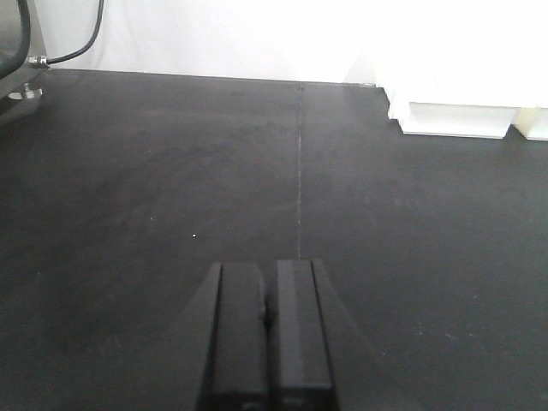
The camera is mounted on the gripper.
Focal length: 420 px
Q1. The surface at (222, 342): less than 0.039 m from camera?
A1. No.

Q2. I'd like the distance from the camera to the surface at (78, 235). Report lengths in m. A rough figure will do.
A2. 0.38 m.

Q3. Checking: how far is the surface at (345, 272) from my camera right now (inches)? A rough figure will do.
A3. 13 in.

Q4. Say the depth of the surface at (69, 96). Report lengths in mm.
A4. 654 mm.

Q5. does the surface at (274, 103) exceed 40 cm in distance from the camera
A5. Yes.

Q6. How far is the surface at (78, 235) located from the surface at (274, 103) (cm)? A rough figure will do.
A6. 37 cm.

